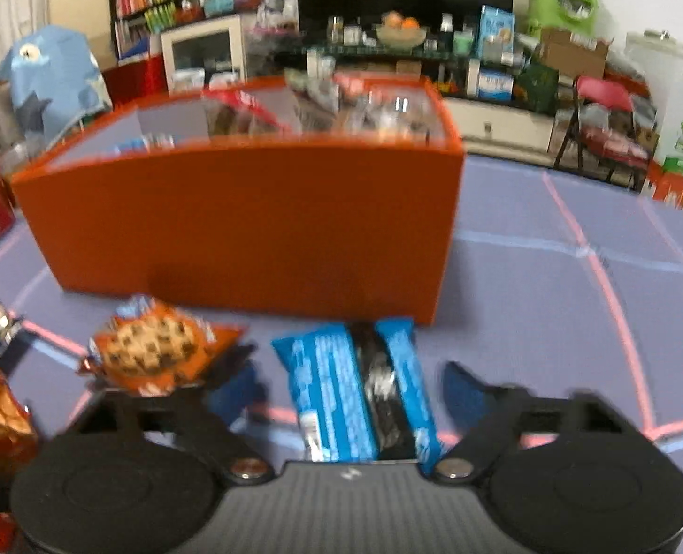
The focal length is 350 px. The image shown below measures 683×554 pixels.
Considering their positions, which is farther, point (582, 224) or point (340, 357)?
point (582, 224)

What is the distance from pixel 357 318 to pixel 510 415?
4.85 inches

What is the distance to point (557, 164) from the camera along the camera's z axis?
1138 millimetres

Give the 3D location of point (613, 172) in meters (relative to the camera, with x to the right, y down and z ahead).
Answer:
(1.192, -0.468, 1.148)

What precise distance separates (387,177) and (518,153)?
4.666 ft

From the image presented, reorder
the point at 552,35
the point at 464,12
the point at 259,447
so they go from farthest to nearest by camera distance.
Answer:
the point at 464,12 > the point at 552,35 > the point at 259,447

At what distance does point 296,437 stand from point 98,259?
0.17 m

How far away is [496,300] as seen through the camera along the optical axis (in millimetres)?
201

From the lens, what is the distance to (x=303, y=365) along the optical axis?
0.14 metres

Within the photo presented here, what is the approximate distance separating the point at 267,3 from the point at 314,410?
197.2 cm

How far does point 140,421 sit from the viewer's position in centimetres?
7.3

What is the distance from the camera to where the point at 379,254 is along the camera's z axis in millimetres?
158

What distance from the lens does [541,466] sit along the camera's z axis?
4.9 centimetres

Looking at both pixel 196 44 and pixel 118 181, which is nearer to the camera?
pixel 118 181

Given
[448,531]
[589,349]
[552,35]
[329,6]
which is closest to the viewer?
[448,531]

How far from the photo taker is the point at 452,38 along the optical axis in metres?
1.17

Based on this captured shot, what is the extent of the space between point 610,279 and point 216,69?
1.80m

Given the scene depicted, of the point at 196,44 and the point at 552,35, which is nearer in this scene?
the point at 552,35

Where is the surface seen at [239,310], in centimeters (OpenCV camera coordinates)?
(-6.0, 2.0, 20.0)

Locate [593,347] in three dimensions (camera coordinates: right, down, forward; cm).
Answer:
(15.0, 4.2, 16.7)

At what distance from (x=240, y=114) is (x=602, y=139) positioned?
1219 millimetres

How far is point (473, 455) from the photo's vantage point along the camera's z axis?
59 millimetres

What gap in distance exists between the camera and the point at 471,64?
3.746 feet
